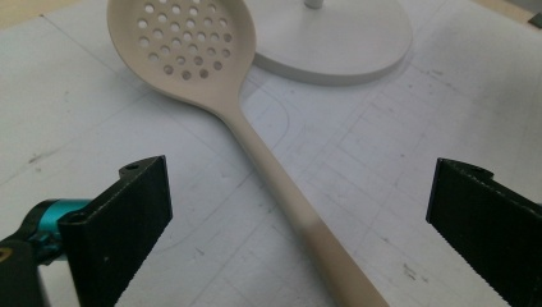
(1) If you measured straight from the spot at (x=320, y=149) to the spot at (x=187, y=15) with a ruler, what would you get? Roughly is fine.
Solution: 14 centimetres
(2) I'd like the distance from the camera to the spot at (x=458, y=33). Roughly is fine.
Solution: 31 centimetres
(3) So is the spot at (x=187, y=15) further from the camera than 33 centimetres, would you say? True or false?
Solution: false
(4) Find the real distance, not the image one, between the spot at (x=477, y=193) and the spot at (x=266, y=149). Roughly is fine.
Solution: 13 centimetres
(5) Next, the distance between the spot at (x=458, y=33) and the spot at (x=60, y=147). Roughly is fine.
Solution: 40 centimetres
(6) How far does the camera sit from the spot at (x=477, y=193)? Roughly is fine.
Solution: 8 centimetres
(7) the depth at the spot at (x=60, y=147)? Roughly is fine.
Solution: 17 centimetres
